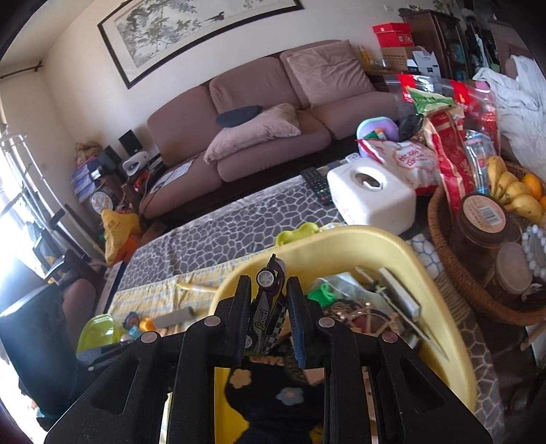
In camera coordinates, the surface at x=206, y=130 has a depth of one thousand four hundred fifty-one millimetres.
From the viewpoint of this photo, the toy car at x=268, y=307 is one hundred eight millimetres away.
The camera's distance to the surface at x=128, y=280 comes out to six hundred three millimetres.
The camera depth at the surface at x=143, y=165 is one thousand two hundred seventy-five millimetres.
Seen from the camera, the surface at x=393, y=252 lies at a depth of one hundred eighty-one millimetres.
